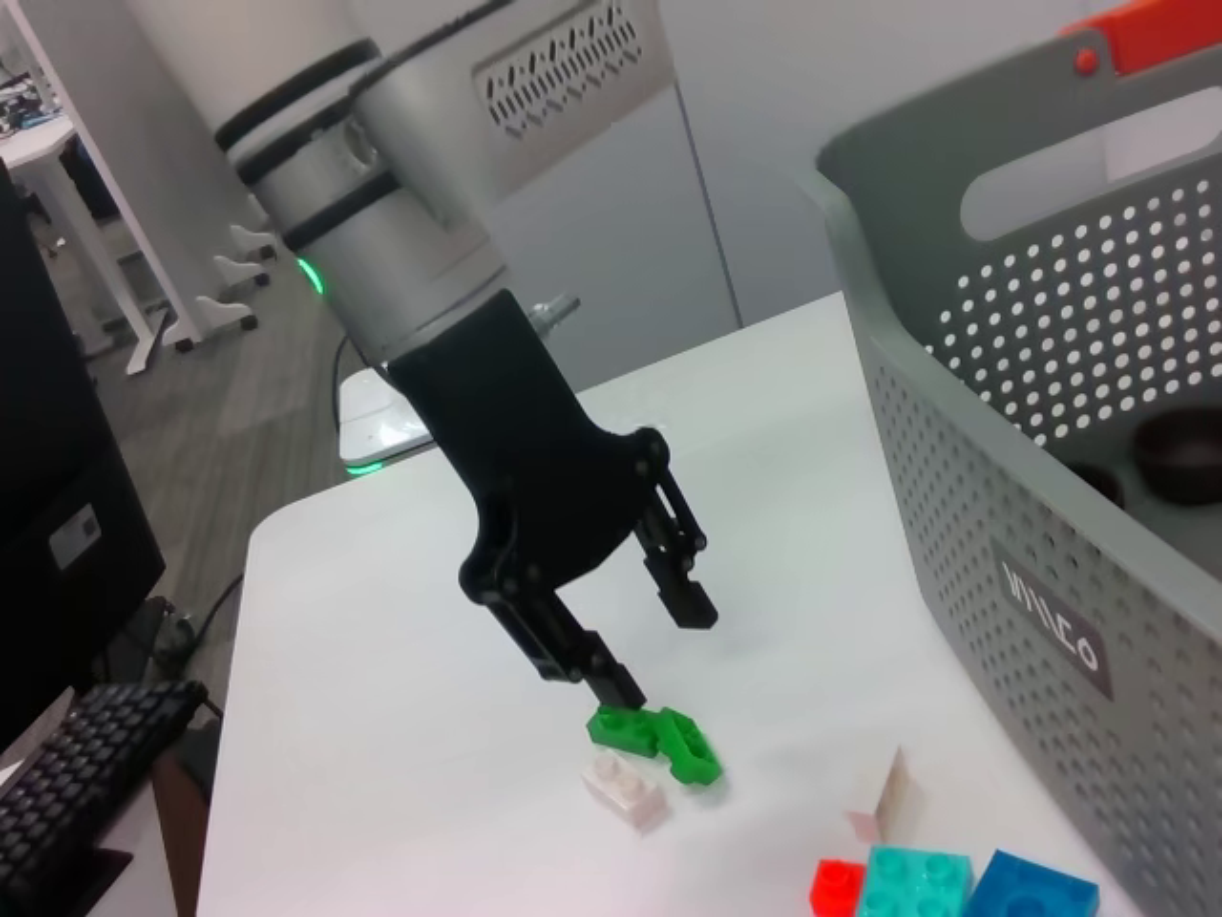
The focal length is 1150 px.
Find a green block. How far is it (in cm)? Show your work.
Position in the image: (667, 742)
Edge pixels: (663, 712), (705, 784)
Size in pixels = sqrt((705 - 663)^2 + (784 - 712)^2) = 83 px
Actual size ≈ 3.3 cm
Depth = focal length * actual size / size in pixels = 1150 * 3.3 / 83 = 45.7 cm
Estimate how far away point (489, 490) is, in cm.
36.0
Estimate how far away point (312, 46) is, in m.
0.313
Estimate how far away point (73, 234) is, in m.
3.503
